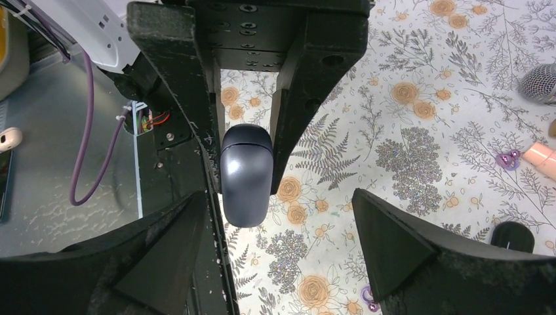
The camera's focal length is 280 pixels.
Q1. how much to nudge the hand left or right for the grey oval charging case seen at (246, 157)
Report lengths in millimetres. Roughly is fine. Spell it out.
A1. Sixteen millimetres to the left

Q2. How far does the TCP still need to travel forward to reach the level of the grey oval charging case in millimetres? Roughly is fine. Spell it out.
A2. Eight millimetres

